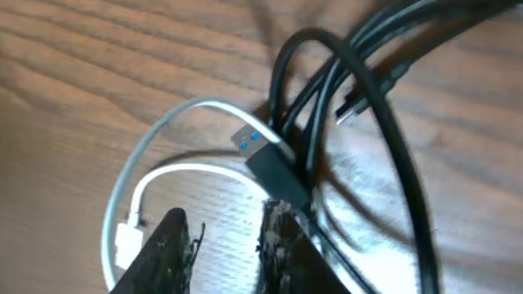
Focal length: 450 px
(1) Is the white connector located at <131, 235> to the gripper's left or to its right?
Solution: left
(2) How far does the arm still need to advance before the fingertips are even with the white connector located at <131, 235>? Give it in cm.
Solution: 11.1 centimeters
